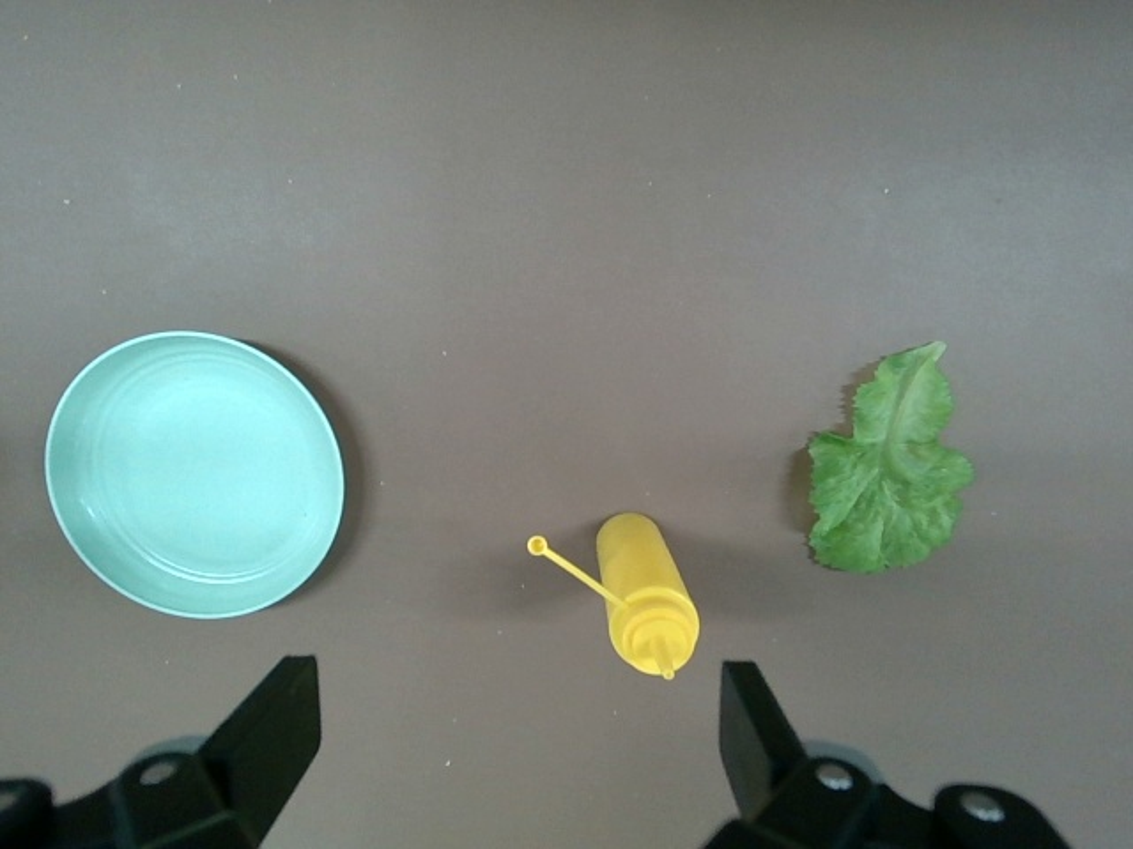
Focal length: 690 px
Q: If a tool sweeps the yellow mustard bottle at pixel (648, 612) rightward in the camera image, does the yellow mustard bottle at pixel (648, 612) get closer to the ruffled green lettuce leaf?
A: yes
Q: If the camera were pointing due north, would the yellow mustard bottle at pixel (648, 612) be east or west of the ruffled green lettuce leaf?
A: west
